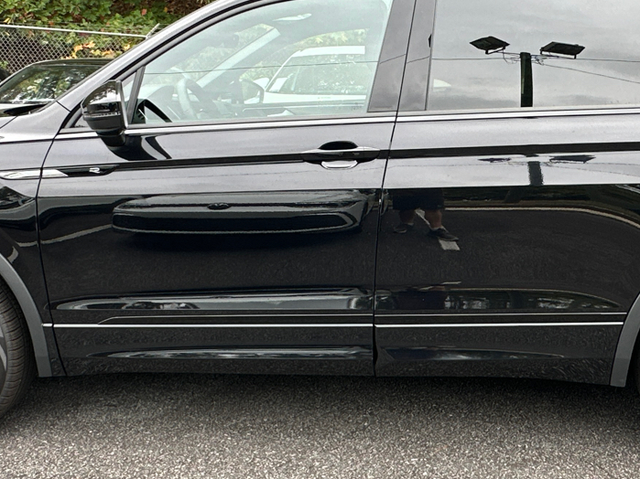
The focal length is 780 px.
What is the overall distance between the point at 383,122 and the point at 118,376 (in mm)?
1899

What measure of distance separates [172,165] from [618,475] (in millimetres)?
1965

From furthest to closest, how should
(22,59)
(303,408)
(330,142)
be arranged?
(22,59) > (303,408) > (330,142)

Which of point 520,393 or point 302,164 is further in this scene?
point 520,393

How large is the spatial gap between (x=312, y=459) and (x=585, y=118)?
1.60 metres

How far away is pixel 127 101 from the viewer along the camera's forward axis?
2.89 meters

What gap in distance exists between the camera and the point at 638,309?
106 inches

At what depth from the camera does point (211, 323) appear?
2900 millimetres

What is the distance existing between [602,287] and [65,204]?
1949mm

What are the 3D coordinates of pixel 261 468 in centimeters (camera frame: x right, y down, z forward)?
(-21, 84, 289)

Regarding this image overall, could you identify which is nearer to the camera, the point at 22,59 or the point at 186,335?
the point at 186,335

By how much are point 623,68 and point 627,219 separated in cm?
55

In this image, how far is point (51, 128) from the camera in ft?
9.63

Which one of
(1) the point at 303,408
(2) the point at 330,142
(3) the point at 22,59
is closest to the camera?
(2) the point at 330,142

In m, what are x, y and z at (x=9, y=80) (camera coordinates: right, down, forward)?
(-3.29, -1.70, 8.55)

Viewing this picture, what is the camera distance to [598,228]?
265cm

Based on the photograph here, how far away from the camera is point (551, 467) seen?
2.83 m

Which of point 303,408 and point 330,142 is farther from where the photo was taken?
point 303,408

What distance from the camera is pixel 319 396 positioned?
3451 mm

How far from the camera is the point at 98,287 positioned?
115 inches

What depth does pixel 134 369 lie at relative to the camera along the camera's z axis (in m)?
3.00

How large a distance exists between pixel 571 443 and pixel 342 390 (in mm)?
1028

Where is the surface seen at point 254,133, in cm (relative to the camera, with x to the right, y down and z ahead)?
(-23, -38, 281)
